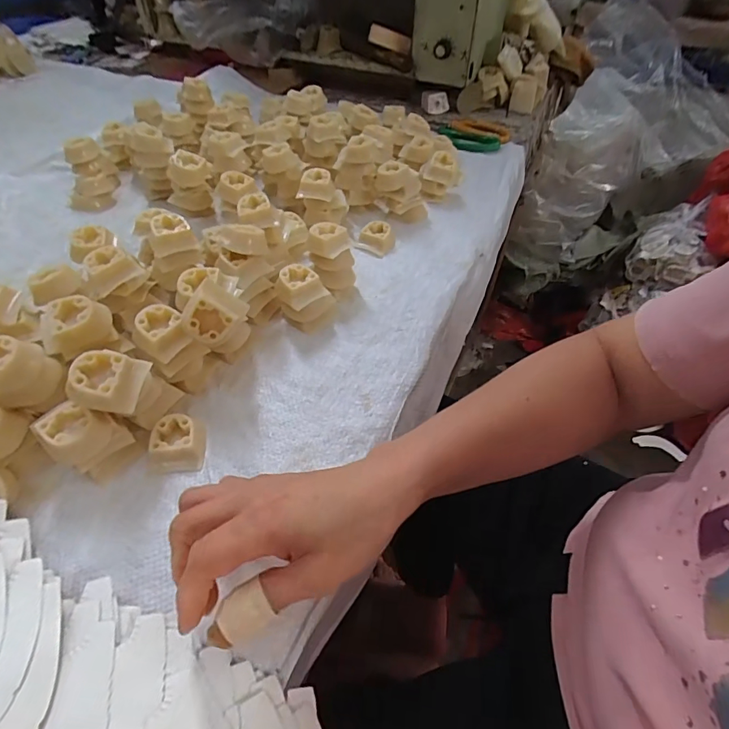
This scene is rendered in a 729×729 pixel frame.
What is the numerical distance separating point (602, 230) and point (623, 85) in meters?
0.402

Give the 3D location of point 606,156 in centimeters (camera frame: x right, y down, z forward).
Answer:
(63.6, -54.6, 117.2)

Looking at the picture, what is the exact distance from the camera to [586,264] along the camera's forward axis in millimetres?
1276

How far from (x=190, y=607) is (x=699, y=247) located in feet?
4.460

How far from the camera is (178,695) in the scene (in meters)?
0.225

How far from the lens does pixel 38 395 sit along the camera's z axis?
31.0cm

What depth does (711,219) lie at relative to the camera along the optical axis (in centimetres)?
110.5

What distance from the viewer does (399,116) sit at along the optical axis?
2.136 feet

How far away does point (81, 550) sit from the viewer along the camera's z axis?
0.285m

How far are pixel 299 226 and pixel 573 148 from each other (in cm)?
99.3

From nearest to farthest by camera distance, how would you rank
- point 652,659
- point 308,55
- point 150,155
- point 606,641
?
point 652,659 → point 606,641 → point 150,155 → point 308,55

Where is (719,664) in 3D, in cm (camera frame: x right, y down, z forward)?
(15.2, 12.9, 19.1)

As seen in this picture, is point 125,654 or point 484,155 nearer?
point 125,654

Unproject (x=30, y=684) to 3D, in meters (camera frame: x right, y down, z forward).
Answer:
(-0.163, 0.156, 0.218)

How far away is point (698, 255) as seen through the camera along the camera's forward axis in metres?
1.120

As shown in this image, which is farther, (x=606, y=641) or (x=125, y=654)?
(x=606, y=641)

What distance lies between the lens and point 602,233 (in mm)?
1270

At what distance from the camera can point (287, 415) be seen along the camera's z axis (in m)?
0.356

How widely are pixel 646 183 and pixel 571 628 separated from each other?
1.439 m

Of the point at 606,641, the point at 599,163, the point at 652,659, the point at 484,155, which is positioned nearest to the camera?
the point at 652,659

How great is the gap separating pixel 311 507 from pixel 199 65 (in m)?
1.110

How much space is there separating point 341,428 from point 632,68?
62.09 inches
